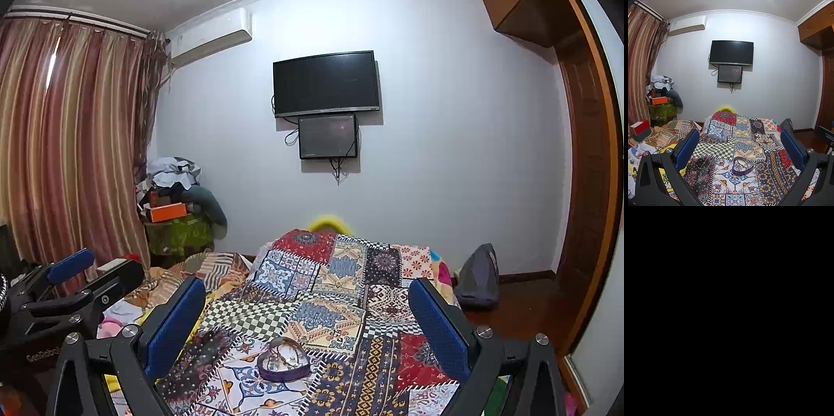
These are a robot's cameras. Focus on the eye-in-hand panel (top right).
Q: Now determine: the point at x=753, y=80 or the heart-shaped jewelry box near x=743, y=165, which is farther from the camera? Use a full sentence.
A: As for the point at x=753, y=80 and the heart-shaped jewelry box near x=743, y=165, the farther away is the point at x=753, y=80.
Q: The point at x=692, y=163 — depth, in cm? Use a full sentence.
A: From where the picture was taken, the point at x=692, y=163 is about 41.8 centimetres away.
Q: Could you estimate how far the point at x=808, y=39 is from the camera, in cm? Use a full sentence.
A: The point at x=808, y=39 appears at a camera distance of 114.8 centimetres.
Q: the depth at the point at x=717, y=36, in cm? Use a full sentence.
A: In camera coordinates, the point at x=717, y=36 has a depth of 147.6 centimetres.
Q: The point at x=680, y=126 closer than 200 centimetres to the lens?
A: Yes
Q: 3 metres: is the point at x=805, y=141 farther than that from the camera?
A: No
